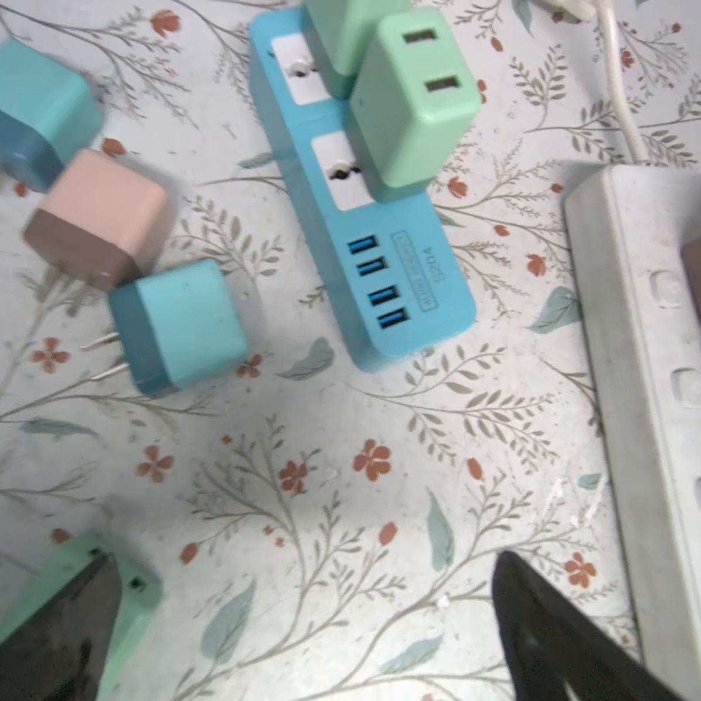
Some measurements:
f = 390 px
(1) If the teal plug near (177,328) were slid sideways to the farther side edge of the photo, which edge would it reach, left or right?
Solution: right
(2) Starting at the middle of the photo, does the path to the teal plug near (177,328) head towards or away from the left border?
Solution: towards
